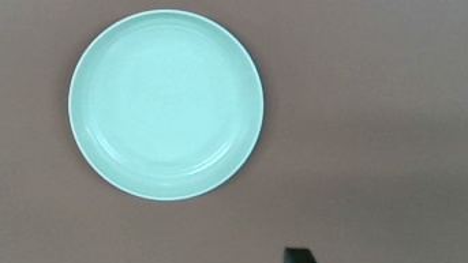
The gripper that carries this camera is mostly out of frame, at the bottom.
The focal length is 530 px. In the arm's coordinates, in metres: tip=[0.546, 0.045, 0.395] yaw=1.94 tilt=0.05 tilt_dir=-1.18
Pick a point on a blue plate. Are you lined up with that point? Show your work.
Blue plate: at (165, 89)
Going straight down, the gripper lands at: (172, 80)
Offset right in the picture ≈ -0.008 m
Offset up in the picture ≈ -0.009 m
Picture right, in the arm's axes = (cos(yaw), sin(yaw)) = (cos(1.94), sin(1.94)) = (-0.361, 0.933)
Picture up, in the arm's axes = (-sin(yaw), cos(yaw)) = (-0.933, -0.361)
Move = offset right × picture right + offset up × picture up = -0.008 × (-0.361, 0.933) + (-0.009) × (-0.933, -0.361) = (0.011, -0.004) m
New position = tip + move = (0.546, 0.045) + (0.011, -0.004) = (0.557, 0.041) m
Distance to move = √(0.011² + (-0.004)²) = 0.012 m
Lined up (within 0.02 m)? 0.012 < 0.02, so yes
